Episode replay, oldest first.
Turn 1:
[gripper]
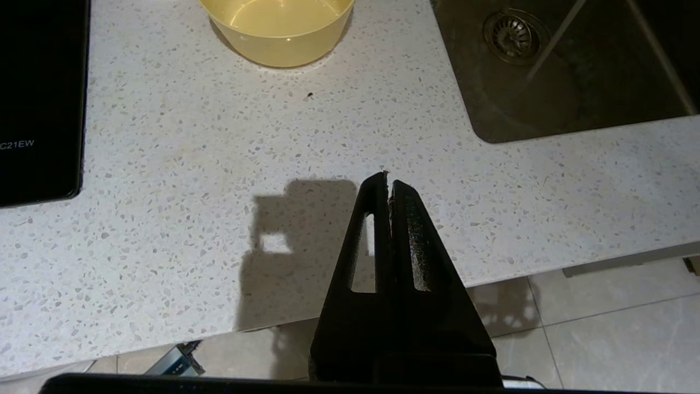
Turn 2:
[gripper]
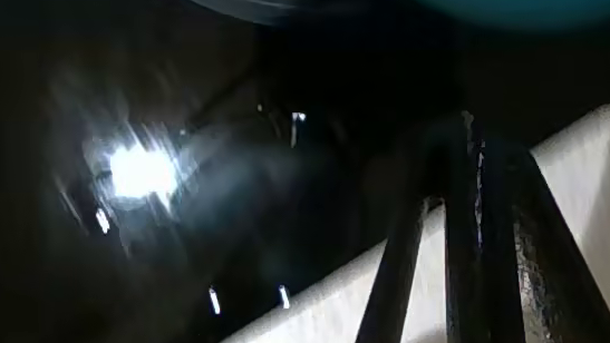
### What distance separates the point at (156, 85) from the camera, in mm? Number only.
227

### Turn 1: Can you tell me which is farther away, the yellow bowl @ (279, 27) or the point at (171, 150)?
yellow bowl @ (279, 27)

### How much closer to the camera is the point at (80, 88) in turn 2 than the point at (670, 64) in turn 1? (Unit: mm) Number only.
356

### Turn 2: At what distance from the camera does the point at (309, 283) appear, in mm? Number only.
247

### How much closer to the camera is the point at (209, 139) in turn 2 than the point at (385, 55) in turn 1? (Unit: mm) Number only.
65

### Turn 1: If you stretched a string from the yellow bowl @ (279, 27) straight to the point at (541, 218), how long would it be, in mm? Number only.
260

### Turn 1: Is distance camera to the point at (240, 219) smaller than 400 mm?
yes

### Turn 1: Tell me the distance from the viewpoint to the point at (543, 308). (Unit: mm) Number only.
1077

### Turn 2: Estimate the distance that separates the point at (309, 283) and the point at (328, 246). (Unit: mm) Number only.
15

